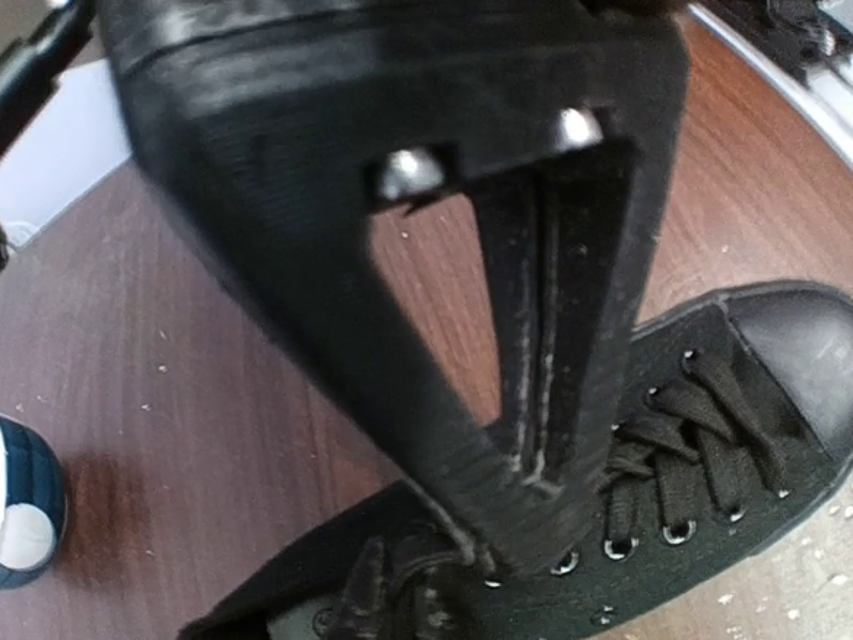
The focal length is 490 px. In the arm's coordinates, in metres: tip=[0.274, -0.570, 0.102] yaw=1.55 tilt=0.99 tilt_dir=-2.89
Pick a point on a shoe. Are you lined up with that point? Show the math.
Shoe: pixel (733, 428)
Going straight down, the gripper lands at: (494, 555)
Error right in the picture ≈ 0.080 m
Error up in the picture ≈ 0.026 m
Picture right, in the arm's axes = (cos(yaw), sin(yaw)) = (cos(1.55), sin(1.55)) = (0.021, 1.000)
Picture up, in the arm's axes = (-sin(yaw), cos(yaw)) = (-1.000, 0.021)
Move = error right * picture right + error up * picture up = 0.080 * (0.021, 1.000) + 0.026 * (-1.000, 0.021) = (-0.024, 0.081) m
Goal = tip + move = (0.274, -0.570) + (-0.024, 0.081) = (0.250, -0.489) m
Length of the move = sqrt((-0.024)^2 + 0.081^2) = 0.084 m
Lined up (within 0.02 m)? 0.084 >= 0.02, so no
